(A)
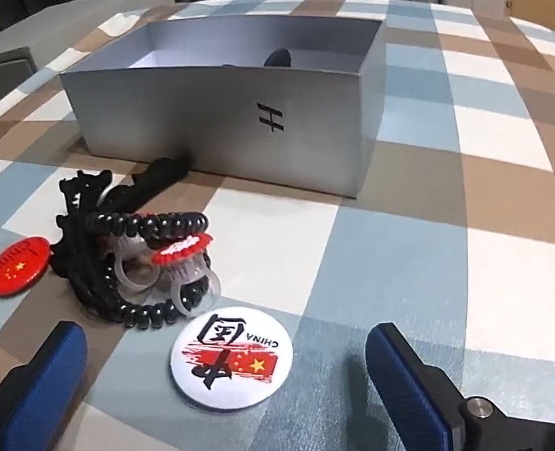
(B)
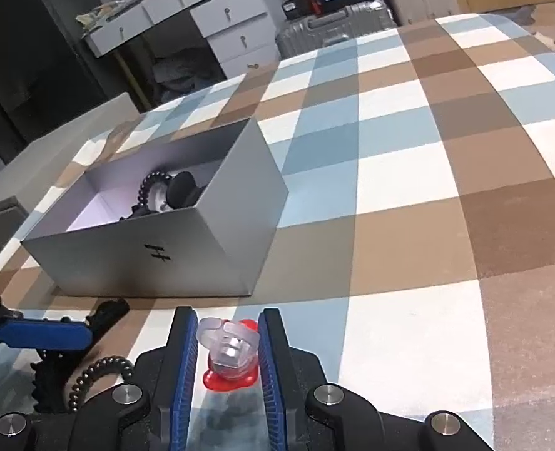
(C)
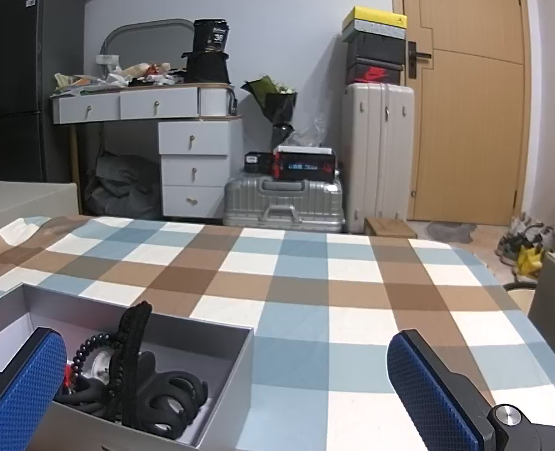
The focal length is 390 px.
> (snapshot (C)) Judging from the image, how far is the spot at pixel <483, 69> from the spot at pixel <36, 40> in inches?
97.4 in.
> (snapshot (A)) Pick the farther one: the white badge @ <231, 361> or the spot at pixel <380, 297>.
The spot at pixel <380, 297>.
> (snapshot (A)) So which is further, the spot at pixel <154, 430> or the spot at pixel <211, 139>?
The spot at pixel <211, 139>.
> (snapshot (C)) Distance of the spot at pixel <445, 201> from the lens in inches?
84.9 in.
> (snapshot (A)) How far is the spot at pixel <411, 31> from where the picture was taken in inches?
14.8 in.
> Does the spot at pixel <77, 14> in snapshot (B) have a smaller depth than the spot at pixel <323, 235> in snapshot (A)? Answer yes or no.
No.
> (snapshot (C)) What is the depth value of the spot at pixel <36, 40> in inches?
60.9 in.
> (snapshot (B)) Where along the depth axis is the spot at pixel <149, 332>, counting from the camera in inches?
8.6 in.
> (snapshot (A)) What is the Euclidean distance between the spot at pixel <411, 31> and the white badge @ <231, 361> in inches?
15.7 in.
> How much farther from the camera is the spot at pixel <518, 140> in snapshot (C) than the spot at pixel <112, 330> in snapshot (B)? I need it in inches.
69.2 in.
